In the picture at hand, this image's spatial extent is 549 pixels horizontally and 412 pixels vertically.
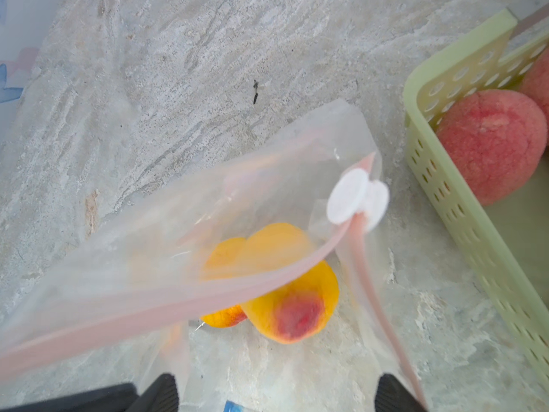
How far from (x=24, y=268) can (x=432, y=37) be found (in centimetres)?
48.4

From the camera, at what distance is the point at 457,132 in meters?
0.177

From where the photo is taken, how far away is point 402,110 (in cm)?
24.6

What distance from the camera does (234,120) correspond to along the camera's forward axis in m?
0.293

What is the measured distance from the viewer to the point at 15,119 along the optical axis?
39.9cm

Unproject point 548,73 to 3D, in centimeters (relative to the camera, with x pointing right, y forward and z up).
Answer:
(16.3, 17.4, 7.3)

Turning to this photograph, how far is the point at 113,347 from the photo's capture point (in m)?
0.285

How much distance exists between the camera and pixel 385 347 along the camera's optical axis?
0.212 m

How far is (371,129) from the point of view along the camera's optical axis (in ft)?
0.820

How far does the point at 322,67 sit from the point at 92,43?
29.7 cm

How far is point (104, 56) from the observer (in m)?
0.366

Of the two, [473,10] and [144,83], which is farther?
[144,83]

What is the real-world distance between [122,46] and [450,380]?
0.455 m

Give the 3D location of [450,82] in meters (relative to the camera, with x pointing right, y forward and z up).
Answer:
(0.104, 0.173, 0.067)

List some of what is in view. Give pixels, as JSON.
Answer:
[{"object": "green basket", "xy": [465, 236]}]

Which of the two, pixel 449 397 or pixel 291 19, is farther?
pixel 291 19

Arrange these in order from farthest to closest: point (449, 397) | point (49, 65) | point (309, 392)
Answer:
point (49, 65) → point (309, 392) → point (449, 397)

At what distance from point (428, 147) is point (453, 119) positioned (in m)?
0.039
